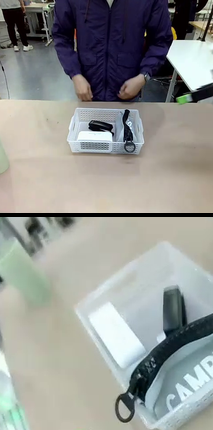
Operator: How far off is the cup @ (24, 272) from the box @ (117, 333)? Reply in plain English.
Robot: Approximately 13.9 inches.
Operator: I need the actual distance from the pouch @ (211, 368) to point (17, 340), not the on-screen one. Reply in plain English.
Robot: They're about 21.8 inches apart.
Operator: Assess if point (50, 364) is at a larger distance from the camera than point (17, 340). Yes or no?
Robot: no
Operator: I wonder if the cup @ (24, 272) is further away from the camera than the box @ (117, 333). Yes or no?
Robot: yes
